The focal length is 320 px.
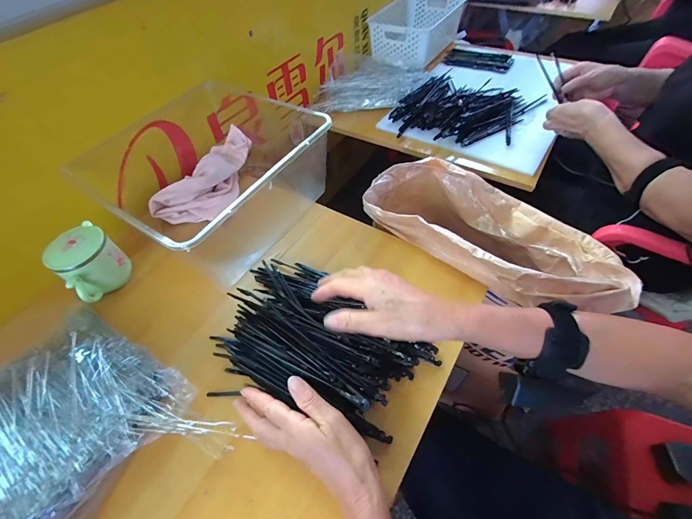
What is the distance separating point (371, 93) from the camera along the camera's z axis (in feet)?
2.713

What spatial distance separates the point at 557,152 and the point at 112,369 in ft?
2.839

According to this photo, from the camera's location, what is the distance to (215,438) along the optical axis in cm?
33.5

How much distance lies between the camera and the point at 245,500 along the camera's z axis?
1.113ft

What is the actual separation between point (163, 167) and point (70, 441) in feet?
1.492

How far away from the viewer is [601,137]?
1.758 feet

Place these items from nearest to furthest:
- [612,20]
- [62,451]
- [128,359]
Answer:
[62,451], [128,359], [612,20]

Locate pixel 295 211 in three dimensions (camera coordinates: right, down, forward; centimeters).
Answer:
(-9.2, -8.9, 59.0)

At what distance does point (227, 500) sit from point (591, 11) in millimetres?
1767

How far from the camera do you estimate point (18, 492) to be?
30.0cm

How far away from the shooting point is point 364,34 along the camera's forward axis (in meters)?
0.945

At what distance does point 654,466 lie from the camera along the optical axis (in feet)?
1.761

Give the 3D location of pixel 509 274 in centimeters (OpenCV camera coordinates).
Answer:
(20.1, 1.9, 39.6)

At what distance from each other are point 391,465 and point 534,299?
25.9 centimetres

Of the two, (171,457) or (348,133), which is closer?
(171,457)

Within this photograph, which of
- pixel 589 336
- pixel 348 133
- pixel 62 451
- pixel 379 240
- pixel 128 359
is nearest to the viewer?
pixel 589 336

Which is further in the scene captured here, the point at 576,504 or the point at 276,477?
the point at 576,504

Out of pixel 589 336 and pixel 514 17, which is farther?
pixel 514 17

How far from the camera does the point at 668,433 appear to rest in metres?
0.519

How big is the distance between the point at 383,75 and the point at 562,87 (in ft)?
1.348

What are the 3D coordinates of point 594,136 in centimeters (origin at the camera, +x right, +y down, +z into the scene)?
(42.4, -21.0, 55.0)

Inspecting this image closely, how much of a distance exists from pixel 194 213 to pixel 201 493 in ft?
1.379

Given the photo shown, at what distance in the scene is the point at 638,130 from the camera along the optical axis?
2.292 feet
